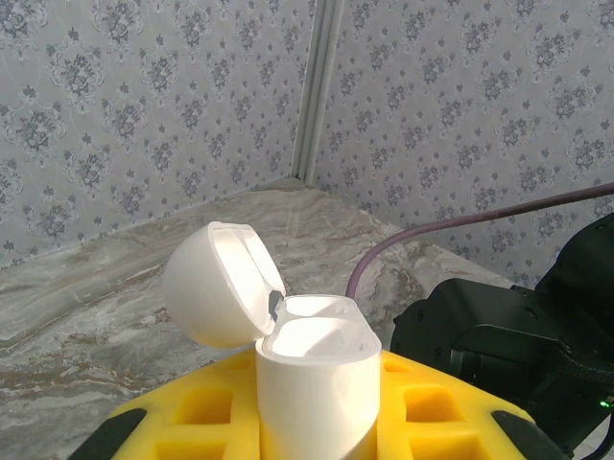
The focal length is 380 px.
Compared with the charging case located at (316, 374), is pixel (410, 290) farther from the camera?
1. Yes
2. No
1
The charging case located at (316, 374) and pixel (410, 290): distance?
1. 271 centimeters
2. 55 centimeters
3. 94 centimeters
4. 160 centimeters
2
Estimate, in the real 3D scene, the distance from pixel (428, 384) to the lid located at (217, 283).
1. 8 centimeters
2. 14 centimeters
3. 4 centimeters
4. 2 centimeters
3
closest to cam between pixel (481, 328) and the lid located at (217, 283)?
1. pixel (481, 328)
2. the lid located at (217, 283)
2
